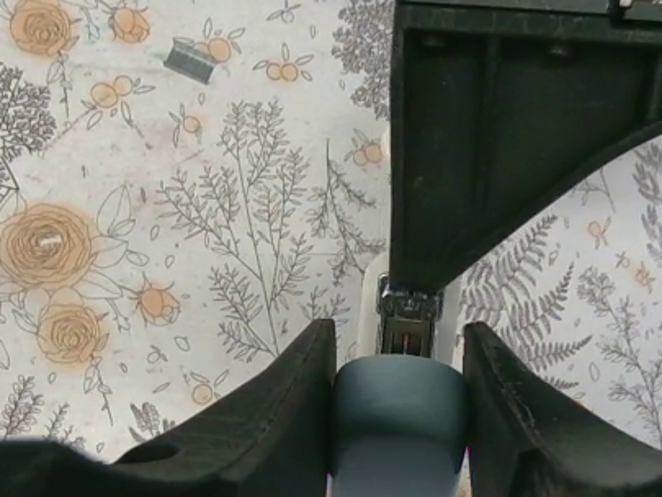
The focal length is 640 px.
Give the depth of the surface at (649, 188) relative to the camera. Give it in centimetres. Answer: 37.5 cm.
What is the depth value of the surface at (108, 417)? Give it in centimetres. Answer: 29.9 cm.
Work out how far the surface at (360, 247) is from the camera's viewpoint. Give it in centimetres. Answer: 33.5 cm.
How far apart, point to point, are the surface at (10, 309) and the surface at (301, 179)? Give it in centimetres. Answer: 14.6 cm.
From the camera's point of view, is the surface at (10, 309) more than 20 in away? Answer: No.
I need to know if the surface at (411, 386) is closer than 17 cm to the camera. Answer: Yes.
